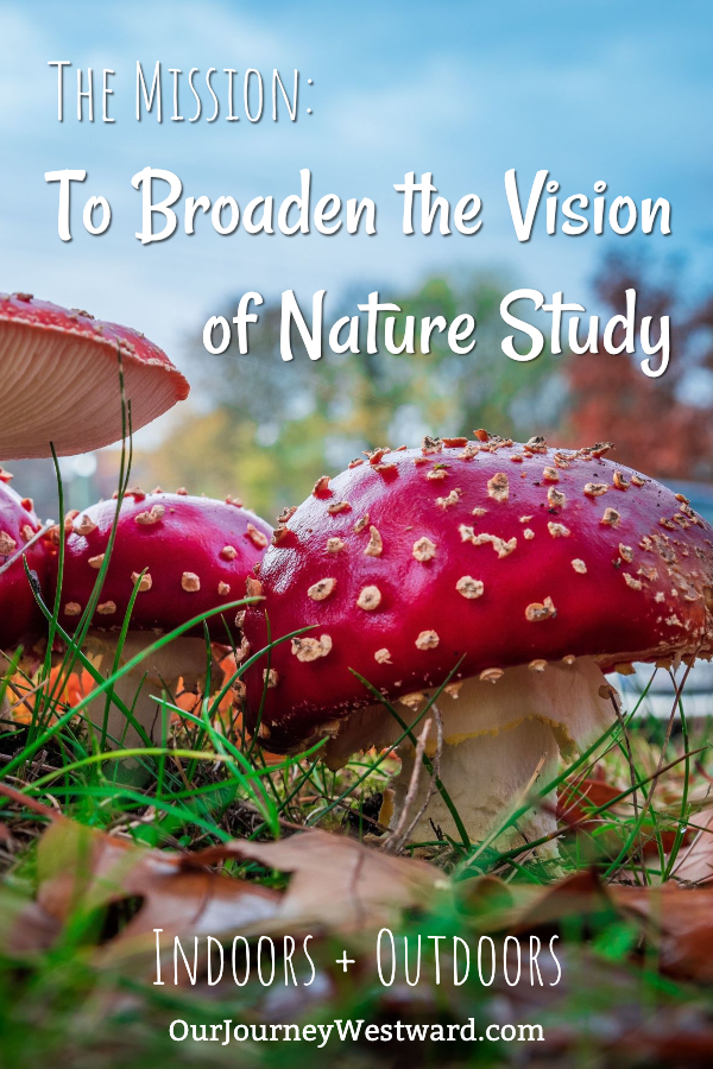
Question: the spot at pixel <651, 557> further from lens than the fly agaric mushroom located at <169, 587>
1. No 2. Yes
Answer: 1

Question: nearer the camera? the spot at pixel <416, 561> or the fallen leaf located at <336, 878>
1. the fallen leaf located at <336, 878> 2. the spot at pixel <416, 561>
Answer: 1

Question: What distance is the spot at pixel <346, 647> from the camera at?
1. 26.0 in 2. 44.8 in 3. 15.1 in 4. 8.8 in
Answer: 3

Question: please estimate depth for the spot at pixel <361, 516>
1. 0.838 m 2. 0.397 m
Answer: 2

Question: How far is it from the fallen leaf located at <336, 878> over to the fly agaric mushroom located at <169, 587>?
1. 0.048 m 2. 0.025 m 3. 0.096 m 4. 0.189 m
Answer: 4

